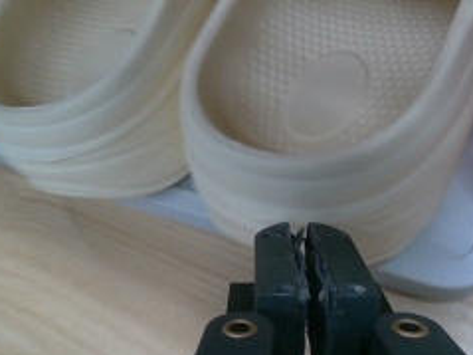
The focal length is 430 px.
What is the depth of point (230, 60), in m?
0.13
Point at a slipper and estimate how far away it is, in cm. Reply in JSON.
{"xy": [333, 88], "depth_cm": 13.6}
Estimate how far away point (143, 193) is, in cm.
15.9
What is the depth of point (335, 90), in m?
0.14
